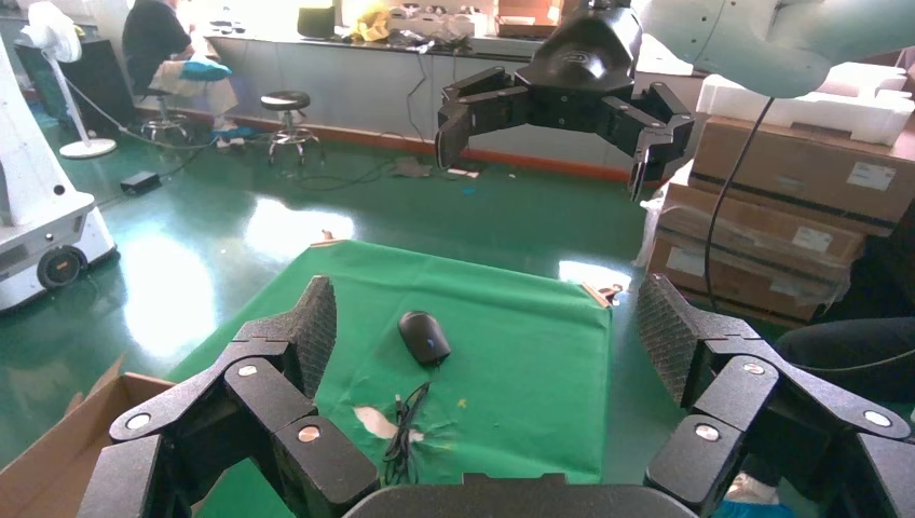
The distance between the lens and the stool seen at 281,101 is 2.82m.
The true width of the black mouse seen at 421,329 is 0.05m.
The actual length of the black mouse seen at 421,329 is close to 0.09m.
